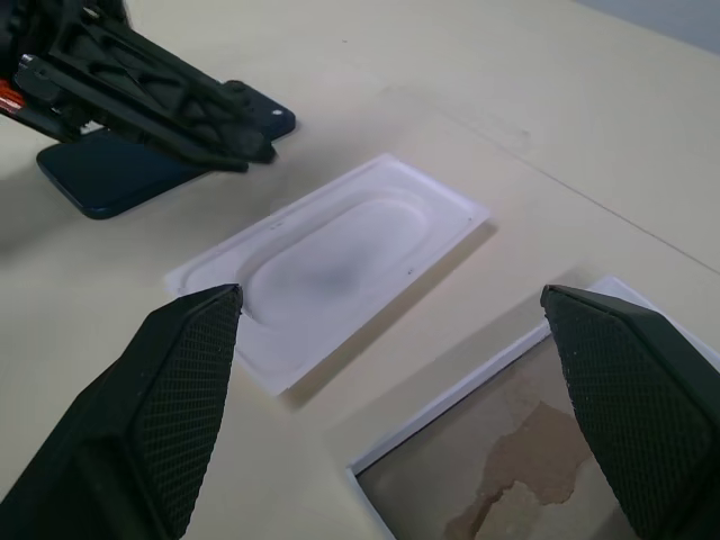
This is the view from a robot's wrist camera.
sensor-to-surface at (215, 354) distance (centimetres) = 8.4
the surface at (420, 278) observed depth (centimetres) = 22.7
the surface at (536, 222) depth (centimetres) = 25.8
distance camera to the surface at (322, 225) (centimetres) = 24.8
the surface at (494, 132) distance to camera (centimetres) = 32.2
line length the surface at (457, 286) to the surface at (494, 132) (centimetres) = 15.4
